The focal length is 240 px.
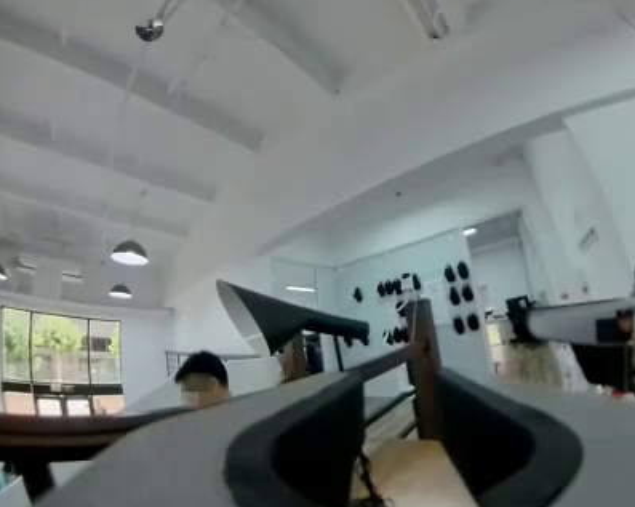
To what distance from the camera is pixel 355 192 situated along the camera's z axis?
1.903m

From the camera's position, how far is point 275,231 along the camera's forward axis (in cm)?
269.8

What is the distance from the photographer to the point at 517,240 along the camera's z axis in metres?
4.858

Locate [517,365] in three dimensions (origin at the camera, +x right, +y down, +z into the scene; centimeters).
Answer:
(336.1, 206.0, 305.1)

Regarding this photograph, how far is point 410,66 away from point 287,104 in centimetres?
166.7

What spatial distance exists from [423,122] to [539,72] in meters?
0.909

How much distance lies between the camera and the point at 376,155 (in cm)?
180.7

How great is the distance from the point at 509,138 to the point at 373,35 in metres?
1.775

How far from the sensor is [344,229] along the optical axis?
183.84 inches

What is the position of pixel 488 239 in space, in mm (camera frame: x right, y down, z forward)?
(4330, -380, 5149)

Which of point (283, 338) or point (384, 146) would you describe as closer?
point (283, 338)

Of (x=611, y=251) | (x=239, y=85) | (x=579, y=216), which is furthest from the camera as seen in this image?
(x=239, y=85)

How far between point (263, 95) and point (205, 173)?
6.131 feet

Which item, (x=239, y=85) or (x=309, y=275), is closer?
(x=239, y=85)

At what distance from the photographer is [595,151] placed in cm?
69.9

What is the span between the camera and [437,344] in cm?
142.7

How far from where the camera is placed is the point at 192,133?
3251 mm

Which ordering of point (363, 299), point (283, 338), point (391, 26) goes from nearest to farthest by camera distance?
point (283, 338) → point (391, 26) → point (363, 299)

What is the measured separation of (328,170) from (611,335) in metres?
2.301

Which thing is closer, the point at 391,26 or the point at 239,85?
the point at 391,26

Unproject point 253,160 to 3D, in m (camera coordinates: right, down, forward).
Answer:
(-1.012, -1.389, 3.666)

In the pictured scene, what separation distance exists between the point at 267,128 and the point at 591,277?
4.117m

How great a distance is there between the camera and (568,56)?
2.418 feet
